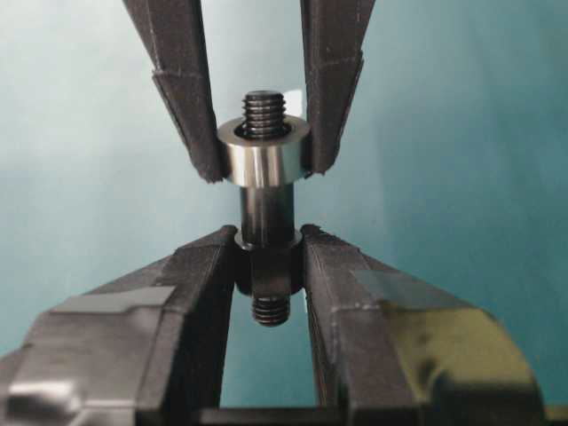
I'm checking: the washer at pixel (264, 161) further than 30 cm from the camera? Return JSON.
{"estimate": false}
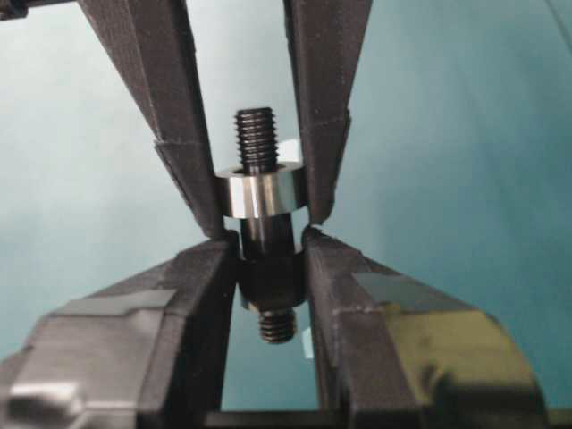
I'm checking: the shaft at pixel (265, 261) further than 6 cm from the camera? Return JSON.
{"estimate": true}
